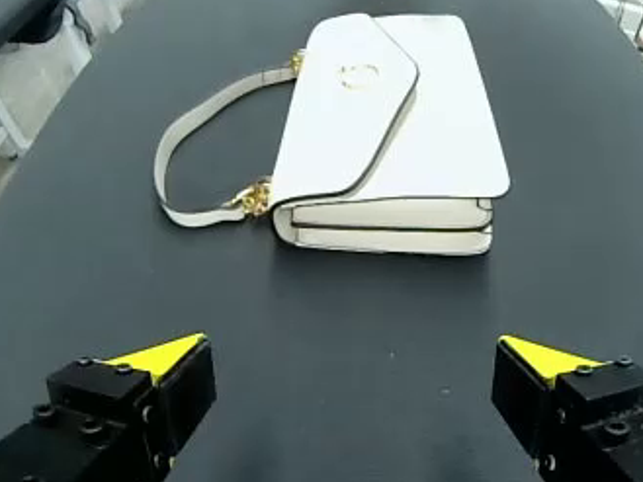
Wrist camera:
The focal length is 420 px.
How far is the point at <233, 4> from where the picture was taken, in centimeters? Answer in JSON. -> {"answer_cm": 47.7}
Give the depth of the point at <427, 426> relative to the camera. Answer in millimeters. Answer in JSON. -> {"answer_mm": 204}
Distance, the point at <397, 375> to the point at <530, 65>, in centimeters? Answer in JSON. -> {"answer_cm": 34.5}
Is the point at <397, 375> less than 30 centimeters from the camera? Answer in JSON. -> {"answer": true}
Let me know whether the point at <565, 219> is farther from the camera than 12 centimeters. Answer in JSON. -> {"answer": true}
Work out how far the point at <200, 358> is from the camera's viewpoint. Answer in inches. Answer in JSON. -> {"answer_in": 4.0}
